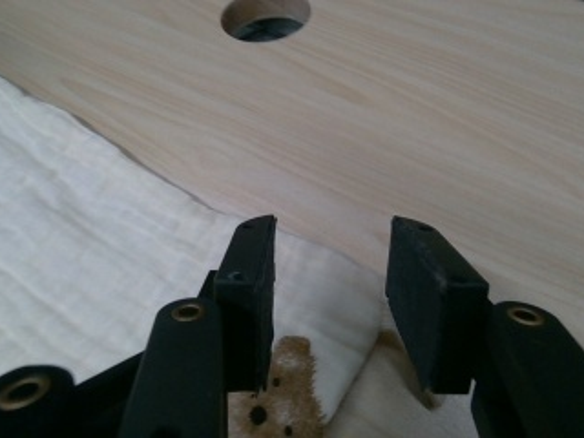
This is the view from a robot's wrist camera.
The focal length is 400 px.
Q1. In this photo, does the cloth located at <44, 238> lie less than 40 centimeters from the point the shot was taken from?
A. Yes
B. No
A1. A

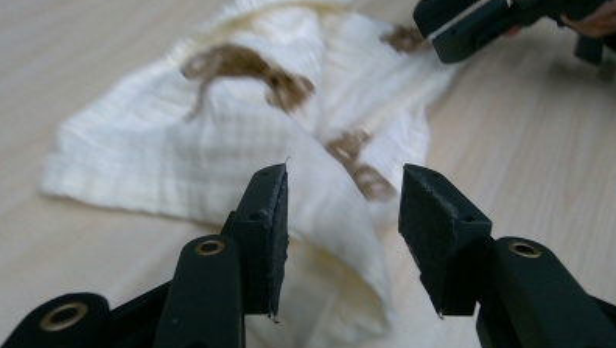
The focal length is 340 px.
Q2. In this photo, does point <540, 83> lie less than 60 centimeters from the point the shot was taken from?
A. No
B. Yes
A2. B

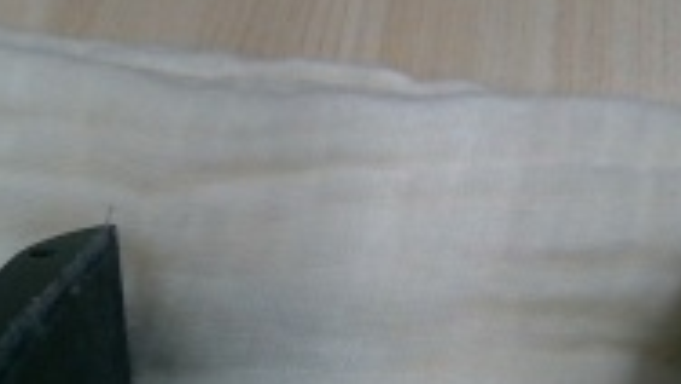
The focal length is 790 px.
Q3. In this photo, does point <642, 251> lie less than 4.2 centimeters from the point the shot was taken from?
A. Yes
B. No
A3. B

